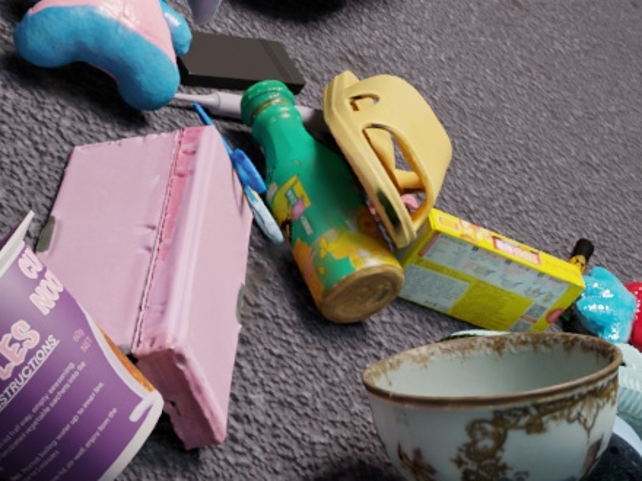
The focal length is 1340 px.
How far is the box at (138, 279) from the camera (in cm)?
88.1
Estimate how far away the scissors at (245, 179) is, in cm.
100.1
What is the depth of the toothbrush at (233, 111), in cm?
111.0
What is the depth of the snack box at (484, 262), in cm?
106.6
